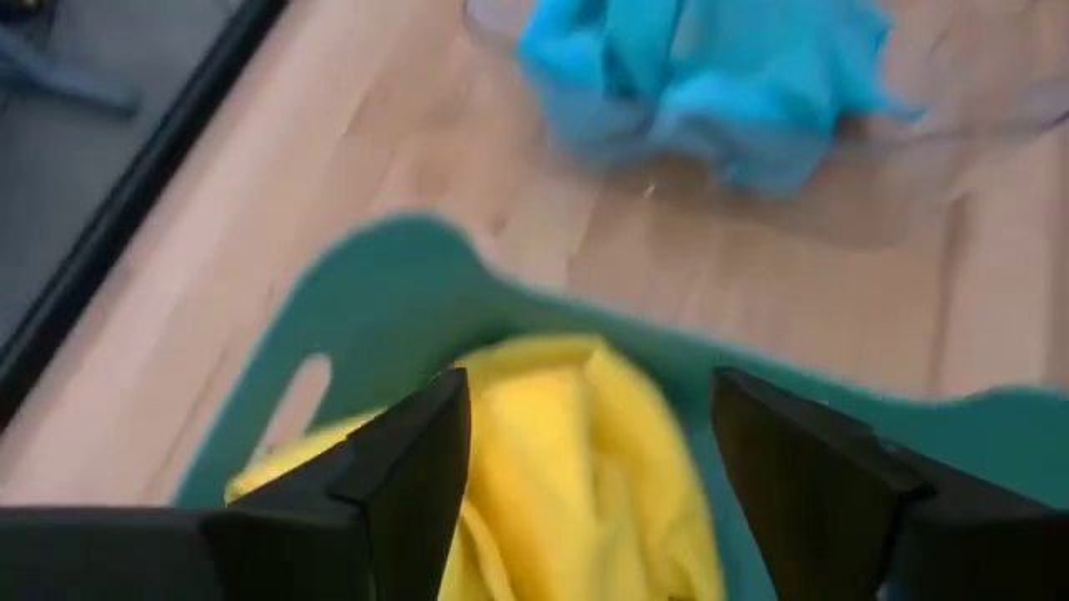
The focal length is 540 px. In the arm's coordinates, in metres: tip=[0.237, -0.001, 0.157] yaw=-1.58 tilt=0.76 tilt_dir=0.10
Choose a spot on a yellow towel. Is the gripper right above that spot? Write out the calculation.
Yellow towel: pixel (552, 451)
Spot straight below the gripper: (595, 461)
Gap right in the image ≈ -0.016 m
Gap up in the image ≈ 0.004 m
Image right, in the arm's axes = (cos(yaw), sin(yaw)) = (cos(-1.58), sin(-1.58)) = (-0.009, -1.000)
Image up, in the arm's axes = (-sin(yaw), cos(yaw)) = (1.000, -0.009)
Move = gap right × image right + gap up × image up = -0.016 × (-0.009, -1.000) + 0.004 × (1.000, -0.009) = (0.004, 0.016) m
Goal = tip + move = (0.237, -0.001) + (0.004, 0.016) = (0.241, 0.015) m
Length of the move = √(0.004² + 0.016²) = 0.016 m
Lined up (within 0.02 m)? 0.016 < 0.02, so yes
